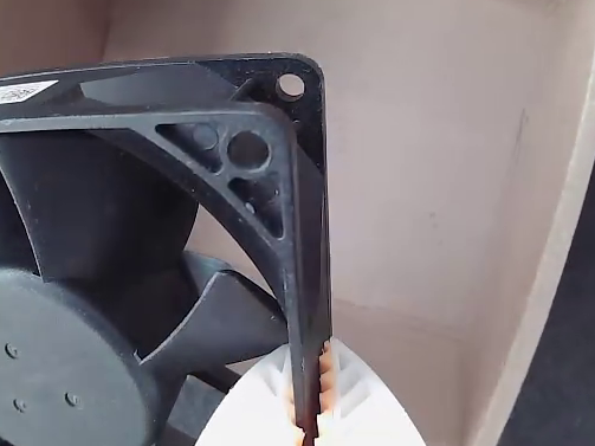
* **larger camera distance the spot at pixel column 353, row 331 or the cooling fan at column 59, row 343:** spot at pixel column 353, row 331
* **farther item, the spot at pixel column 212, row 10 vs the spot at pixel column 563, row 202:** spot at pixel column 212, row 10
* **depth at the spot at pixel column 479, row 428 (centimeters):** 15
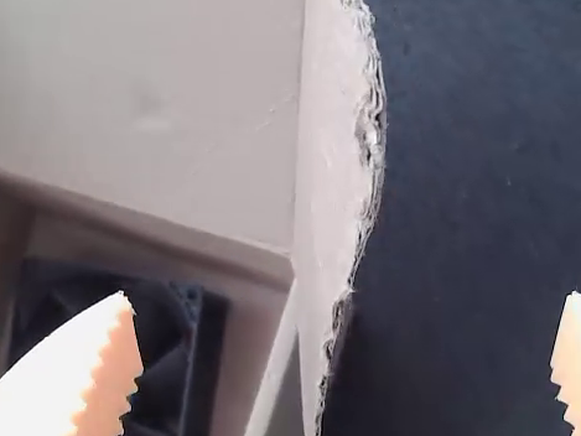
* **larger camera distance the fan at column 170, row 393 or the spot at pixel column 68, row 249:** spot at pixel column 68, row 249
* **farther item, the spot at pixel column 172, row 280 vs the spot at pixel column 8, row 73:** spot at pixel column 172, row 280
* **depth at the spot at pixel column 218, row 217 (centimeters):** 21
